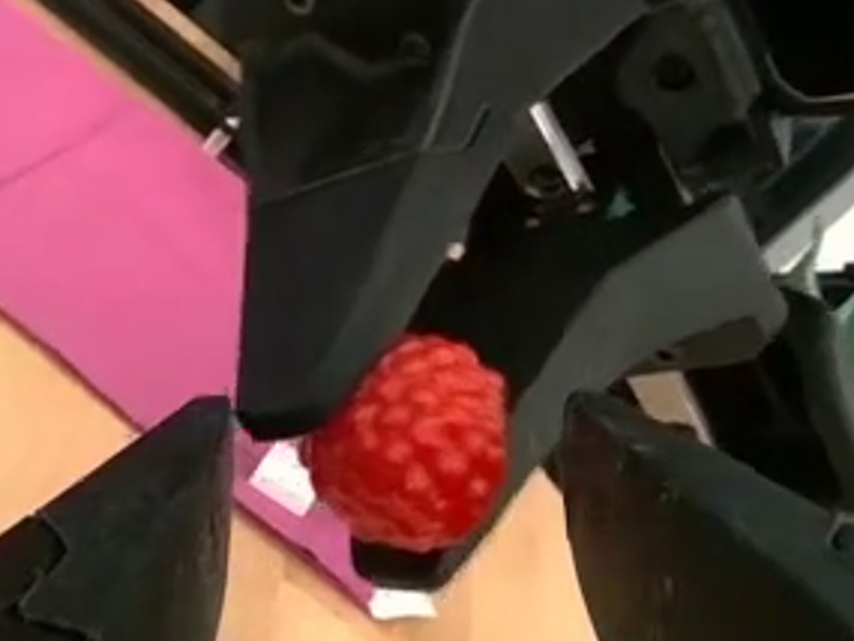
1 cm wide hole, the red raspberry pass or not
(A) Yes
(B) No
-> B
